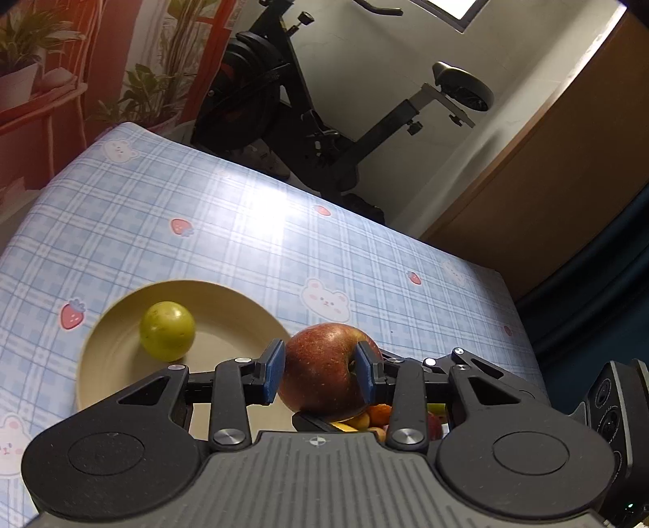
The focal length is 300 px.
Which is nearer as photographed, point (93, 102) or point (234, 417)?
point (234, 417)

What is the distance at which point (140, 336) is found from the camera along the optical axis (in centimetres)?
19.4

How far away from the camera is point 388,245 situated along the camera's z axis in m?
0.490

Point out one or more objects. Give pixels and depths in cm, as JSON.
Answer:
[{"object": "cream round plate", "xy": [102, 366], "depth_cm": 17.6}, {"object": "large red apple", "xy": [325, 374], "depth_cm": 13.4}]

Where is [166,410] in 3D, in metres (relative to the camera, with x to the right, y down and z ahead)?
(-0.039, 0.034, 0.065)

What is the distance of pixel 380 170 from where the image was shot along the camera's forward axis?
1.254m

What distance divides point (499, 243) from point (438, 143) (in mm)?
646

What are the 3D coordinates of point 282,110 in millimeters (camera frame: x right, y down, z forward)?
(-130, -582, 956)

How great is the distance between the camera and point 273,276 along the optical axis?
0.336 meters

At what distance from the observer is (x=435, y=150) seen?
1112 millimetres

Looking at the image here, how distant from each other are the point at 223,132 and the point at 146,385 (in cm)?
118.5

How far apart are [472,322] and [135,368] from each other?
1.637 ft

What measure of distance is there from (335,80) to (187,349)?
4.004 ft

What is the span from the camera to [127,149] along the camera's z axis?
0.336 meters

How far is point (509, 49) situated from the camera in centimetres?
72.9

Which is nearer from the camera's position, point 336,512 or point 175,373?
point 336,512

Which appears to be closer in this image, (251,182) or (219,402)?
(219,402)

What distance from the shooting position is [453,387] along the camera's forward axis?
8.1cm
